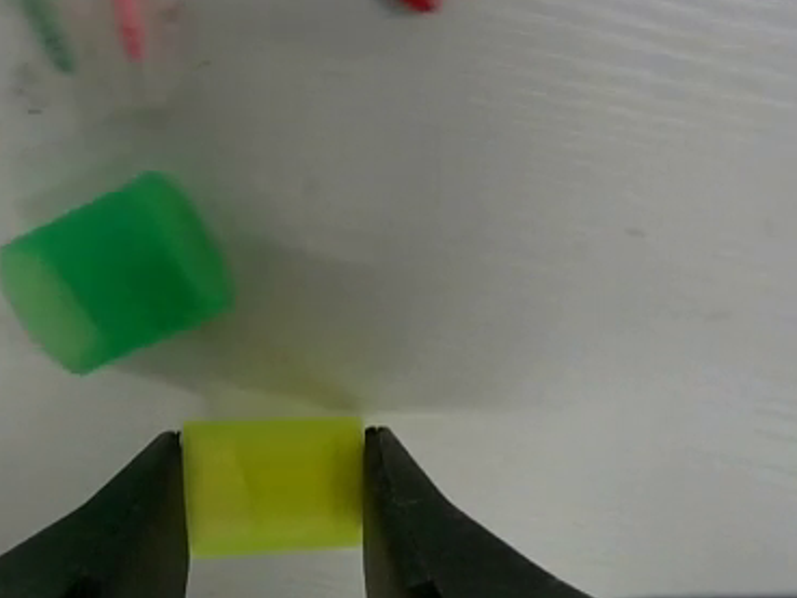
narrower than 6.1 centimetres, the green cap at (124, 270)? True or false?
True.
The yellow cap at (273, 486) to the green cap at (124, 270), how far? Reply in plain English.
From the yellow cap at (273, 486) to the green cap at (124, 270) it is 4.5 centimetres.
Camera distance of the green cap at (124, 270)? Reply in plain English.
The depth of the green cap at (124, 270) is 13.7 centimetres.
